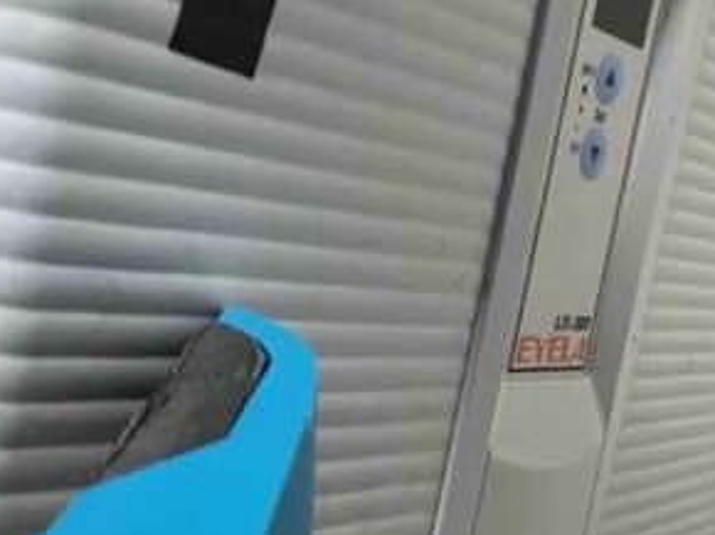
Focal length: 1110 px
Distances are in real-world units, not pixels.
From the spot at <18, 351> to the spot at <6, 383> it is 0.4 cm.
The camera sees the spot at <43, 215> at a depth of 12.2 cm.
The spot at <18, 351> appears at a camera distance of 12.3 cm.
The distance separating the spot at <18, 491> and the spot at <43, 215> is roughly 3.1 cm.
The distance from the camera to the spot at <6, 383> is 12.2 cm.
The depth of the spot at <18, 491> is 12.5 cm.
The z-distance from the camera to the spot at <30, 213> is 12.2 cm.
